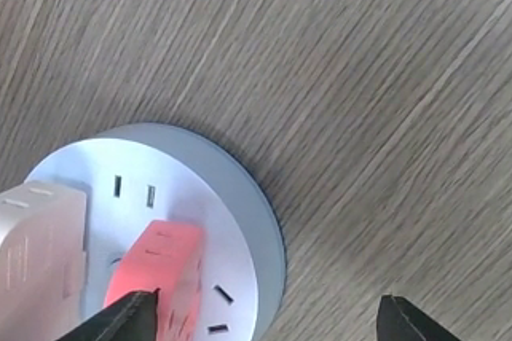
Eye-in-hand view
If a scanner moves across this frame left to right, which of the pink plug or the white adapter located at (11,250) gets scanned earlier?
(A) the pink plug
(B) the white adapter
(B)
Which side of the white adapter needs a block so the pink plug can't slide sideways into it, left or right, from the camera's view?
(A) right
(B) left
(A)
